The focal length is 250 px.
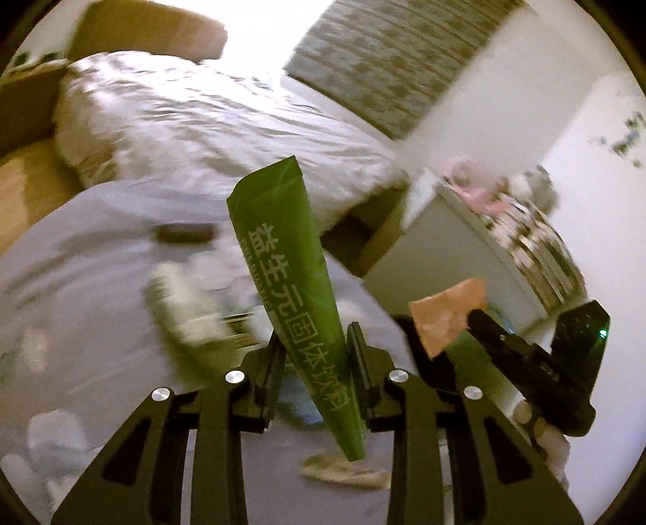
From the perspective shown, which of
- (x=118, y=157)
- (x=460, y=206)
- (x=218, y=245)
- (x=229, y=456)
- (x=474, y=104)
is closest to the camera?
(x=229, y=456)

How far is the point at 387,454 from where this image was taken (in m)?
0.210

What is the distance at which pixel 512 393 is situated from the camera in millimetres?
520

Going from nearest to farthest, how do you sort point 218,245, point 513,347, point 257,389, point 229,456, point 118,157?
point 229,456, point 257,389, point 513,347, point 218,245, point 118,157

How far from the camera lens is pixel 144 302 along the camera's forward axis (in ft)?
0.639

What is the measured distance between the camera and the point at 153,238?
9.57 inches

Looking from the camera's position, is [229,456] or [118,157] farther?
[118,157]

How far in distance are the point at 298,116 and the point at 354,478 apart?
180.5 cm

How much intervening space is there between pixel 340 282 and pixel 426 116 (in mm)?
1662

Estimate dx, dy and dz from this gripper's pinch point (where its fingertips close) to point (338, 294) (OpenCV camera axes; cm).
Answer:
(2.9, -0.1, 21.6)

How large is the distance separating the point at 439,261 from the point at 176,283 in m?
0.662

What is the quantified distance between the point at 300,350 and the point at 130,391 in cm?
16.2

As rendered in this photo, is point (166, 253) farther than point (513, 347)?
Yes

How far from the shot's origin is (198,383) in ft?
0.591

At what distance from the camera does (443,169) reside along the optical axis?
1486 mm

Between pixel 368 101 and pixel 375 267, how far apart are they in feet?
4.756

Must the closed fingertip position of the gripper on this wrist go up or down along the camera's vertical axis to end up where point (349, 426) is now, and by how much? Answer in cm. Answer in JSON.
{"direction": "down", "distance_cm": 4.6}

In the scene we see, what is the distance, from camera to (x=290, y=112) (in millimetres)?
1497

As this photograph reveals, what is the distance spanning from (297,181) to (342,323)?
0.242 meters

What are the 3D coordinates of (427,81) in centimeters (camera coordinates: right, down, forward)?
(77.9, -133.5, 125.6)

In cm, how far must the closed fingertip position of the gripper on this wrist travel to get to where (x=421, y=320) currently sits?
11.1

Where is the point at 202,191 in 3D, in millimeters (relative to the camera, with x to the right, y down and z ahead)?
(-238, -162, 457)

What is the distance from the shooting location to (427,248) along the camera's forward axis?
2.167ft

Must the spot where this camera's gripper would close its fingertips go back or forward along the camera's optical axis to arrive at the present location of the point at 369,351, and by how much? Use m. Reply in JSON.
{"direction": "back", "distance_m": 0.033}

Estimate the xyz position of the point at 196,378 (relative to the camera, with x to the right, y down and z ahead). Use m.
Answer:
(-0.105, 0.093, 0.182)

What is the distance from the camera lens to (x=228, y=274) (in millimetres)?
275

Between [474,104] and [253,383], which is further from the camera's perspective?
[474,104]
